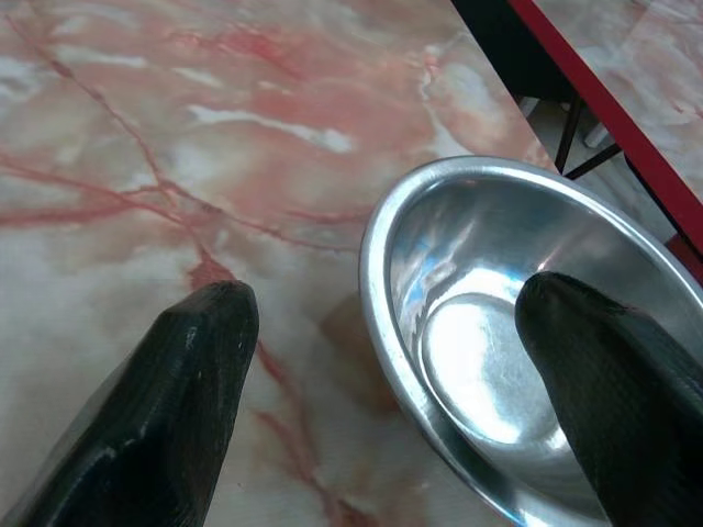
Question: Point x=556, y=346 or the bowl near x=483, y=329, farther from camera?
Answer: the bowl near x=483, y=329

Question: Estimate the distance from the camera to point x=209, y=242. (Unit: inches)
Answer: 6 inches

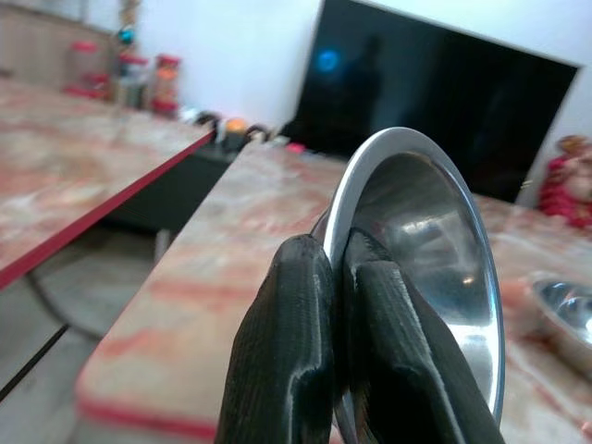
Question: Point x=92, y=409 or the bowl near x=436, y=250, farther from camera?
Answer: point x=92, y=409

Question: Estimate the distance from the camera to point x=439, y=269. (Unit: inches)
Answer: 7 inches

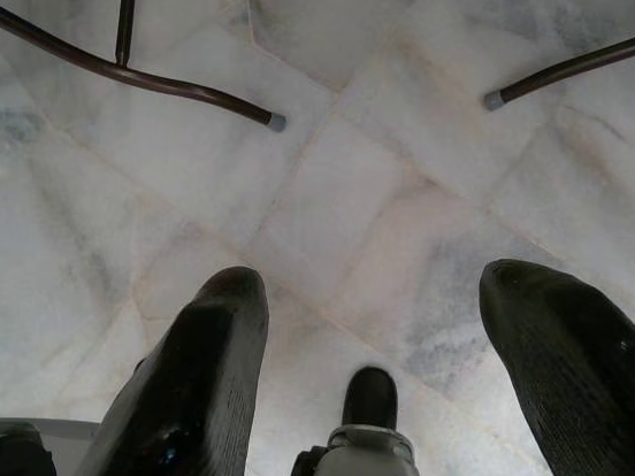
Question: The pale marble floor near x=397, y=171 or point x=23, y=29, farther from camera?
Answer: the pale marble floor near x=397, y=171

Question: Estimate the distance from the camera to point x=117, y=235. (Unit: inches)
Answer: 29 inches

